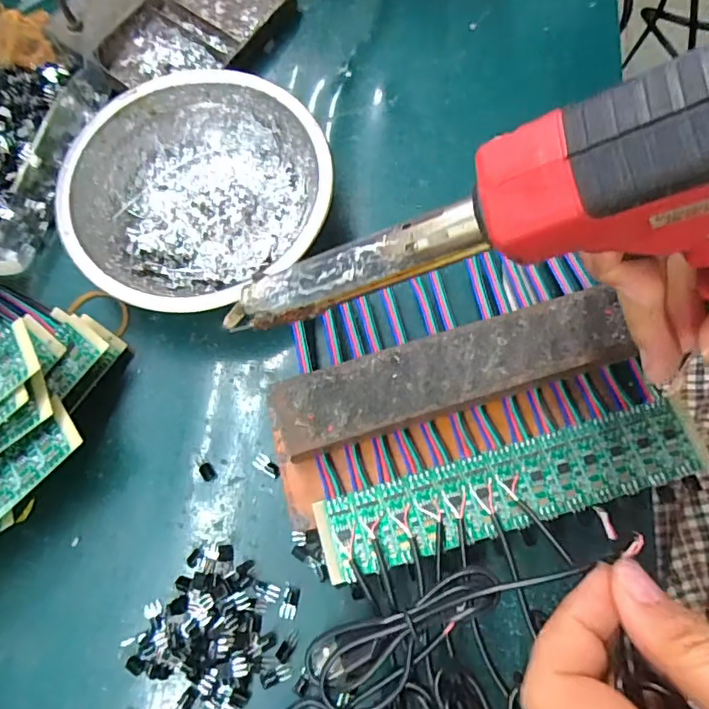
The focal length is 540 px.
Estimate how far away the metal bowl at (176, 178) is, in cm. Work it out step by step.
Edge pixels: (56, 192), (333, 192)
Actual span ≈ 14.0 cm
Span in pixels = 333 − 56 = 277 px
Depth = focal length × actual span / span in pixels = 540 × 14.0 / 277 = 27.3 cm
